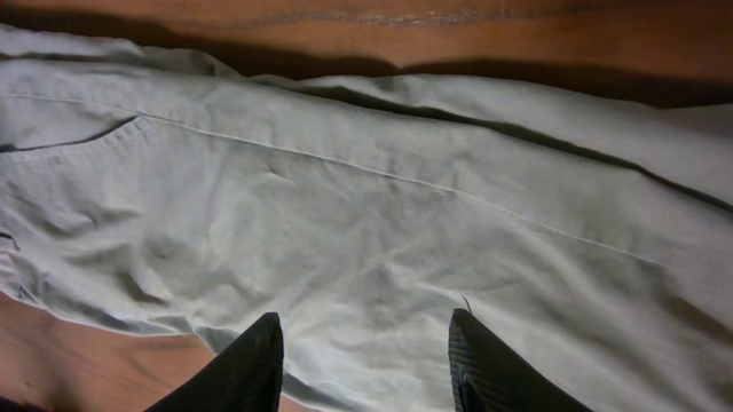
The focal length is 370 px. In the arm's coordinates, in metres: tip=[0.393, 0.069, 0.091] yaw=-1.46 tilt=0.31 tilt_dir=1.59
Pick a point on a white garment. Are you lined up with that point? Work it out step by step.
White garment: pixel (341, 201)
Where the gripper would land: (426, 198)
Offset right in the image ≈ -0.045 m
Offset up in the image ≈ -0.008 m
Image right, in the arm's axes = (cos(yaw), sin(yaw)) = (cos(-1.46), sin(-1.46)) = (0.111, -0.994)
Image up, in the arm's axes = (-sin(yaw), cos(yaw)) = (0.994, 0.111)
Move = offset right × image right + offset up × image up = -0.045 × (0.111, -0.994) + (-0.008) × (0.994, 0.111) = (-0.013, 0.044) m
Goal = tip + move = (0.393, 0.069) + (-0.013, 0.044) = (0.380, 0.113) m
Distance to move = √((-0.013)² + 0.044²) = 0.046 m
Lined up (within 0.02 m)? 0.046 ≥ 0.02, so no
